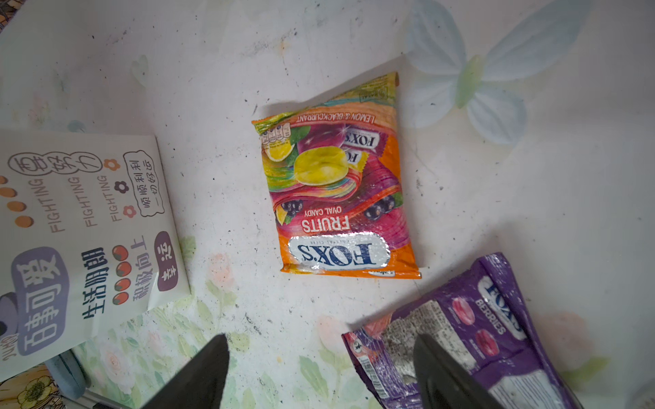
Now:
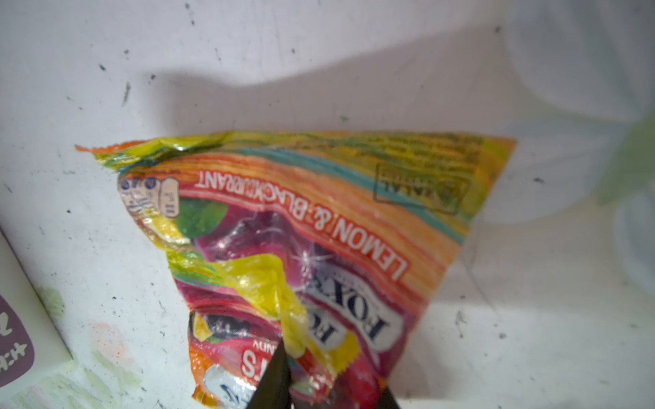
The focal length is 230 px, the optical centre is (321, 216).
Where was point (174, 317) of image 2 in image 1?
[264, 234]
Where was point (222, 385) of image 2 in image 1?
[298, 246]
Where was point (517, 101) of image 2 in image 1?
[415, 76]
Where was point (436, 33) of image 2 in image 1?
[380, 59]
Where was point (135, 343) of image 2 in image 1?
[237, 264]
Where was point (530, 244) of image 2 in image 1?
[438, 134]
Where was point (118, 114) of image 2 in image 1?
[250, 119]
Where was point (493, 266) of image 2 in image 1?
[426, 150]
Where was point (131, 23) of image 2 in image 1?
[261, 79]
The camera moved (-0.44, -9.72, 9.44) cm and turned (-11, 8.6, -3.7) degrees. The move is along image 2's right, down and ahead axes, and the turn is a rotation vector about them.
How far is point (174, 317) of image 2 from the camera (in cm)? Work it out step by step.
In image 1: (264, 234)
Lens distortion: small, but non-square pixels can throw off triangulation
Depth by eye: about 15.1 cm
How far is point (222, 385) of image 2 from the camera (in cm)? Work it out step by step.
In image 1: (298, 246)
Lens distortion: small, but non-square pixels can throw off triangulation
Depth by eye: about 11.6 cm
